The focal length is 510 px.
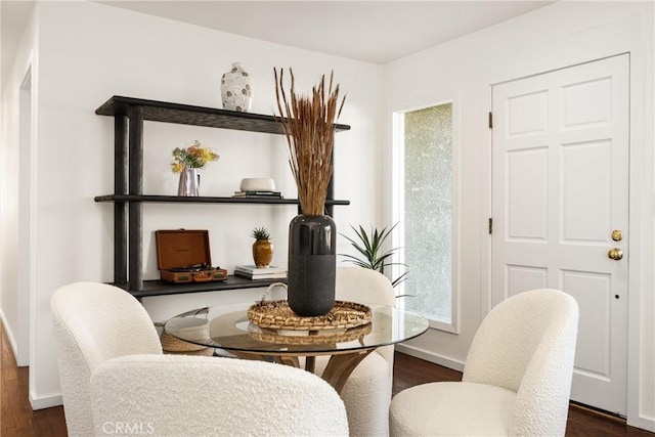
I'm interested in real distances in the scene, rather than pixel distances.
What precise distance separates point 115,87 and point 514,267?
112 inches

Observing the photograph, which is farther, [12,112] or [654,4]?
[12,112]

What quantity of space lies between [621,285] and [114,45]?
3.34 m

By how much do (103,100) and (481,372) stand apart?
2685 millimetres

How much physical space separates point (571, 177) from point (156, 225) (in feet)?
8.65

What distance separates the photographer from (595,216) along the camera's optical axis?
2959 millimetres

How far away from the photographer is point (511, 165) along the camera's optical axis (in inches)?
136

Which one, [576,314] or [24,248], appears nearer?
[576,314]

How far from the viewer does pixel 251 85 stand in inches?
132

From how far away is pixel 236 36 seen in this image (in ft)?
12.2

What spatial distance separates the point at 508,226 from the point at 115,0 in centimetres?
291

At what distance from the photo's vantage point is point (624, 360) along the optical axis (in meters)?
2.81

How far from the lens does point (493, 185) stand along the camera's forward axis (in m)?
3.55

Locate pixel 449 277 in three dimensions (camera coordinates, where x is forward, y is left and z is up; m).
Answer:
(3.98, -0.95, -0.46)

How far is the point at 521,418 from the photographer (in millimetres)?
1441

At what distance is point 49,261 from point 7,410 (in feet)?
2.82

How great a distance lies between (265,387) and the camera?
0.88 meters

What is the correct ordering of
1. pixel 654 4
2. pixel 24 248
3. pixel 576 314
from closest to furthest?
pixel 576 314 → pixel 654 4 → pixel 24 248

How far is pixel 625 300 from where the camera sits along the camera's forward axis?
9.23ft

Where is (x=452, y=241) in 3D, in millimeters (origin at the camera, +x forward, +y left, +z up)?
(3838, -943, -169)

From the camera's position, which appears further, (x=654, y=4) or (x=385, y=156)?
(x=385, y=156)

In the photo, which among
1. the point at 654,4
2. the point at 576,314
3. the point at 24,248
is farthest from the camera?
the point at 24,248

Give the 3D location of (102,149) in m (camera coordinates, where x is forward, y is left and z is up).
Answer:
(3.18, 1.40, 0.43)
